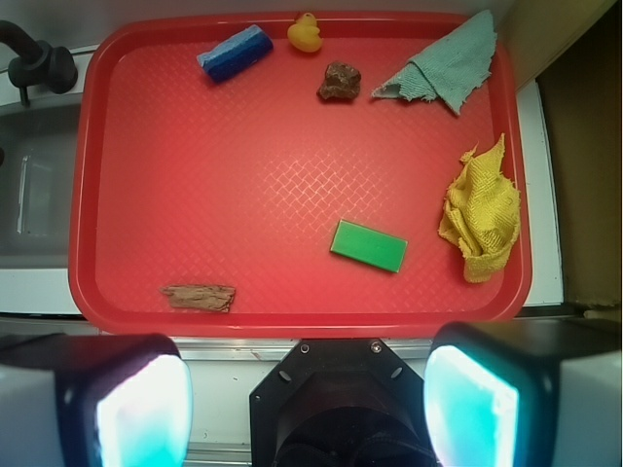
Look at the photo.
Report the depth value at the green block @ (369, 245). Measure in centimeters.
28.4
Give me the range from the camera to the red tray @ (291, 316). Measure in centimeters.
28.8
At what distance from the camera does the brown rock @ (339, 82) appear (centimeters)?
29.4
